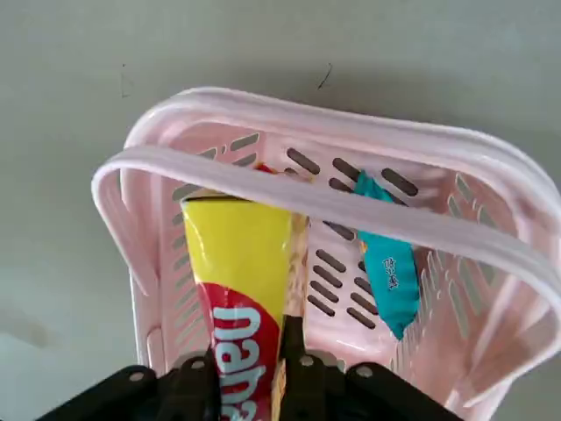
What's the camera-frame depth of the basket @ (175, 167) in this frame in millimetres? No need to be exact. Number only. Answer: 115
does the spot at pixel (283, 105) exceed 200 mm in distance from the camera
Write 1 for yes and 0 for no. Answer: 0
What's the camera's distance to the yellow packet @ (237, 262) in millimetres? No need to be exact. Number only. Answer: 102
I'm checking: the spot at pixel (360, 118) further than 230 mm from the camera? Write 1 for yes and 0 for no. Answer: 0
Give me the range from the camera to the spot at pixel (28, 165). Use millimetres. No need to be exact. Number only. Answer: 411
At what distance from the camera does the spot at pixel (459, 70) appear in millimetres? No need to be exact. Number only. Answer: 234
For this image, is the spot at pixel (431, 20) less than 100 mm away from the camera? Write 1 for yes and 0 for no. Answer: 0
